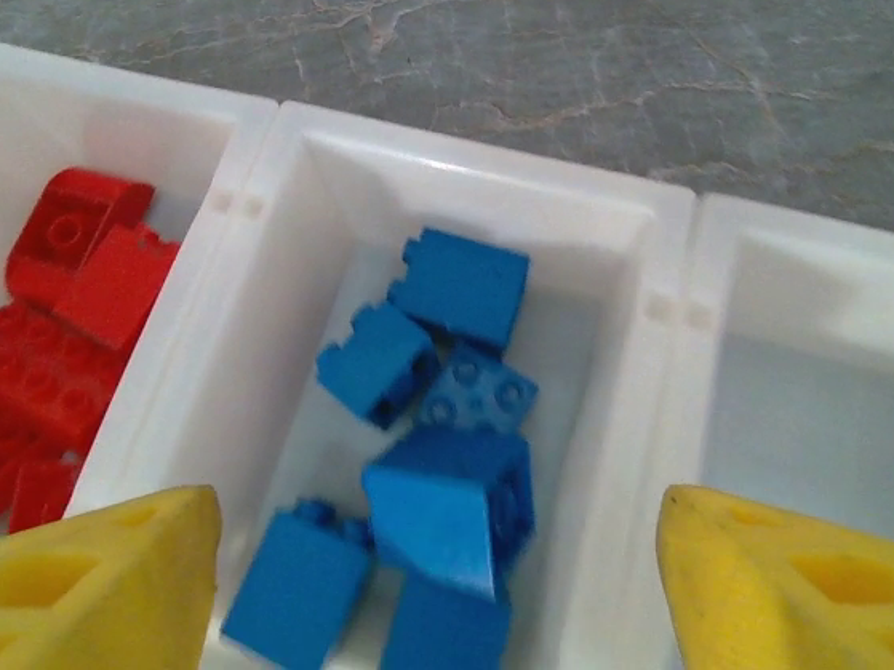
Which side of the blue lego near (301, 589) do I nudge, right or left, so it ends up farther from the middle of the image?
=> Right.
If air were blown at the blue lego near (301, 589) from the outside inward toward the photo's middle, which way would the blue lego near (301, 589) be pushed, right or left?
=> Right.
